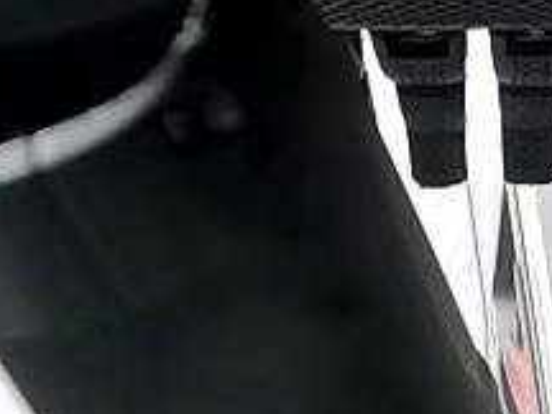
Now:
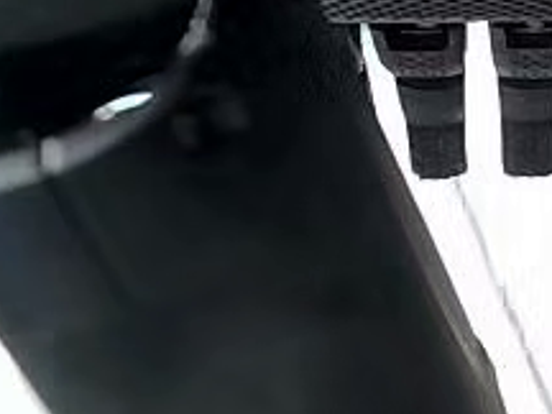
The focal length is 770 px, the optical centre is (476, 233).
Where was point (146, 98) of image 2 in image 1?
on the gripper
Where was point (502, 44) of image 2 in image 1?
on the gripper
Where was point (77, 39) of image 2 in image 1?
on the gripper
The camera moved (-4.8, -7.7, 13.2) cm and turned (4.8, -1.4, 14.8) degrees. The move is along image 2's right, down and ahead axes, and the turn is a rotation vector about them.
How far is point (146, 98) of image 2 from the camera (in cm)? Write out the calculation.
Same point in image 1: it moves with the camera, so can't triangulate
Depth by eye ≈ 4.8 cm
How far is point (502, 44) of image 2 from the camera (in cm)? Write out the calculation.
Same point in image 1: it moves with the camera, so can't triangulate
Depth by eye ≈ 13.8 cm
